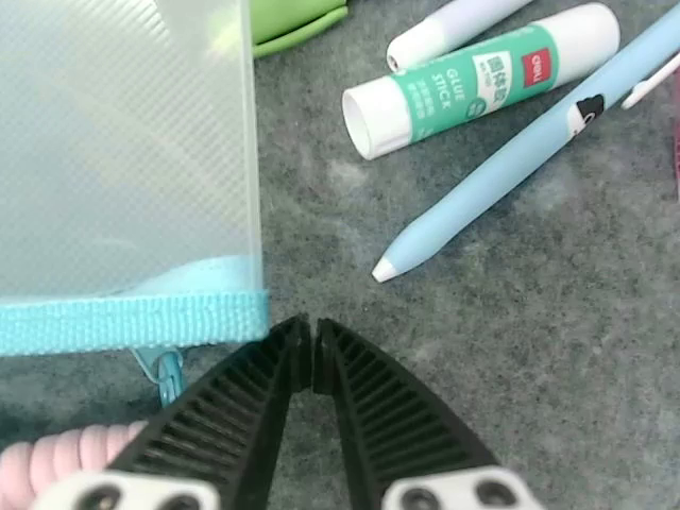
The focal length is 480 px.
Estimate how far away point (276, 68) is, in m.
0.142
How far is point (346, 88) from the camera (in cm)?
14.5
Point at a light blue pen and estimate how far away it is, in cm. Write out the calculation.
Pixel: (554, 130)
Edge pixels: (520, 133), (544, 161)
Size in the image = √((544 − 520)² + (161 − 133)²) = 37 px
Real size ≈ 1.2 cm
Distance from the camera = focal length × real size / size in the image = 480 × 1.2 / 37 = 15.6 cm
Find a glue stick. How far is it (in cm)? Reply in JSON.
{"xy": [400, 108], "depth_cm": 13.9}
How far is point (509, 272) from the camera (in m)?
0.148
